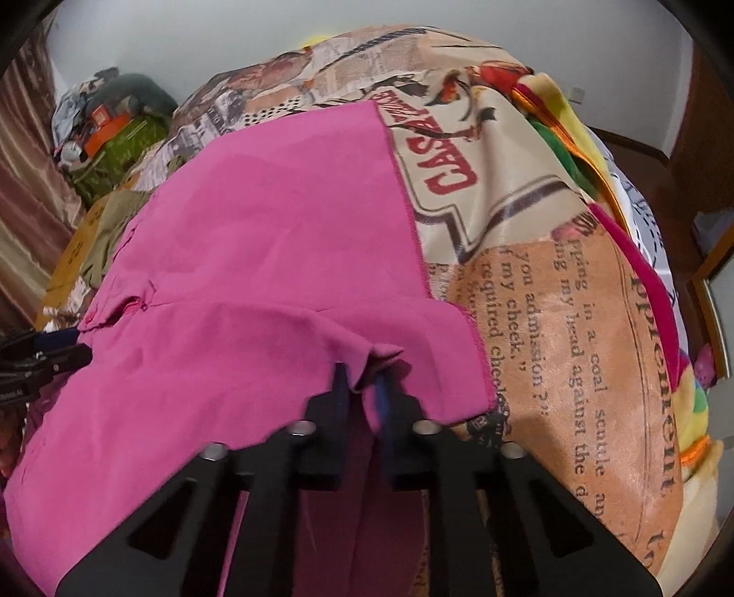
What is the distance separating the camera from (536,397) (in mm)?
113

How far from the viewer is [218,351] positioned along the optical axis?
0.421 feet

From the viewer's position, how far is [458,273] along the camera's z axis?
16.2 centimetres

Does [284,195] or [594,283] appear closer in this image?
[594,283]

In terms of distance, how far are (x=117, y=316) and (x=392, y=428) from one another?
0.20 metres

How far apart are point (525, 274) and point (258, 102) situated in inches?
20.97

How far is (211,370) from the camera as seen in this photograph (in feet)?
0.40

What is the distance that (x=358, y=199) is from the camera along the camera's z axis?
0.18 m

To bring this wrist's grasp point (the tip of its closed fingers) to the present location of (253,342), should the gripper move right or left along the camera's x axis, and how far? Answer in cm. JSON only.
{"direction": "left", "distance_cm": 5.1}

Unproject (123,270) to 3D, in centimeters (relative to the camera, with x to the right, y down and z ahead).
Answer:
(-20.5, -3.0, 18.3)

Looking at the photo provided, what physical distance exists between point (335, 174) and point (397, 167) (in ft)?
0.15

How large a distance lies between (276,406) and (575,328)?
0.484 feet

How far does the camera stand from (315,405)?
0.296 ft

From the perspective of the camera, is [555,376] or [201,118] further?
[201,118]

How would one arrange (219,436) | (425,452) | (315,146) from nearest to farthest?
(425,452)
(219,436)
(315,146)

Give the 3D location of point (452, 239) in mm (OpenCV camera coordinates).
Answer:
(59, -41, 167)

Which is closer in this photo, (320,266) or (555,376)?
(555,376)

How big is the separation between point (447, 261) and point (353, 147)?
0.11 m

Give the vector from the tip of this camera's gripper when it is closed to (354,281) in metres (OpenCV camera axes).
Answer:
(-0.003, -0.050, 0.031)

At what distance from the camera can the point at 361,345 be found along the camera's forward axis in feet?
0.37

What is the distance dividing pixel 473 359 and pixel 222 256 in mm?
156

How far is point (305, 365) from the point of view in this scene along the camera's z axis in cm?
12.2

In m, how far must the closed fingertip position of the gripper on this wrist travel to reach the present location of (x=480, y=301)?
0.08

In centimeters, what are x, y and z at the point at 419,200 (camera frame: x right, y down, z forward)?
(4.1, -7.0, 17.9)

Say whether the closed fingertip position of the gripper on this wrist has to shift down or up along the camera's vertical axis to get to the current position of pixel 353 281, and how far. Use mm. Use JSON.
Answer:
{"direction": "up", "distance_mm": 50}

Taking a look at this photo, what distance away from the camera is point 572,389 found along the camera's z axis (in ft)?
0.34

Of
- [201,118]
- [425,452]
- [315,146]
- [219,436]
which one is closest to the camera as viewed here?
[425,452]
